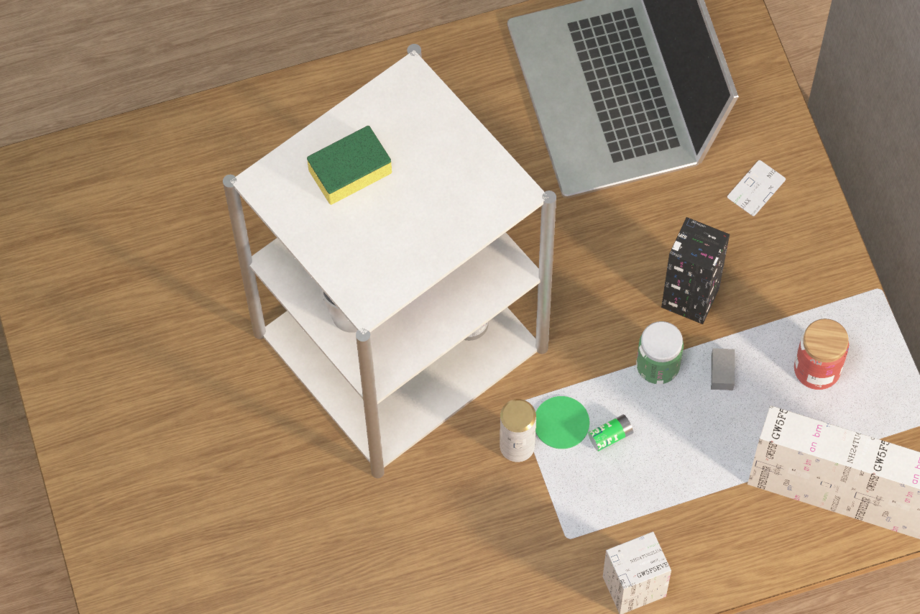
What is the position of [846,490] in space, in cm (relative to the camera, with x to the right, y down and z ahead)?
(56.8, 27.0, 394.6)

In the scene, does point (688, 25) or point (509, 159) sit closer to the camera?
point (509, 159)

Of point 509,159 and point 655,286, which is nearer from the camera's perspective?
point 509,159

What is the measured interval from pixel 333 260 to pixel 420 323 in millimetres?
285

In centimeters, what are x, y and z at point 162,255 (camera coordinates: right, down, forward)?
(-46.7, -8.1, 422.1)

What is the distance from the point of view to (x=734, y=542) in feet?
13.195

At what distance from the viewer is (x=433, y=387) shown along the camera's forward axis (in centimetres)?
411.7

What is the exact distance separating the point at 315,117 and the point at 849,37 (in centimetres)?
101.4

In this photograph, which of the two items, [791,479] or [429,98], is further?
[791,479]

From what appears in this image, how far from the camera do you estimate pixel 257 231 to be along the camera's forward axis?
4.236 m

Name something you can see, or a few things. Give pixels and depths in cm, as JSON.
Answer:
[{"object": "box", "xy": [636, 573], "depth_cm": 387.2}, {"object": "card", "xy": [756, 188], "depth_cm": 425.8}]

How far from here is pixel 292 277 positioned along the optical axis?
3906 millimetres

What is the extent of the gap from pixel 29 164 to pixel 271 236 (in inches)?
16.17

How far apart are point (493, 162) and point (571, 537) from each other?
25.72 inches

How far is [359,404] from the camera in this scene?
13.474 feet

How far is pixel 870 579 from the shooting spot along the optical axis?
475.9 centimetres

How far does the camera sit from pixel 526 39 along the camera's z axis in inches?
171.53

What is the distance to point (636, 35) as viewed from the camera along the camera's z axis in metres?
4.357
